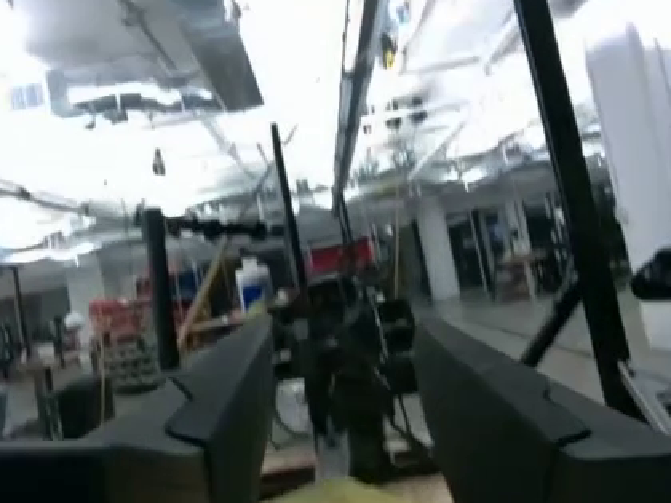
Tell me the distance between the camera and pixel column 112, row 106.
=> Roughly 3.82 m from the viewpoint.
what is distance between pixel column 229, row 2 and pixel column 566, row 118
=> ~2.88 m
Depth of pixel column 566, row 118 from the viewer?
=> Its depth is about 0.77 m.
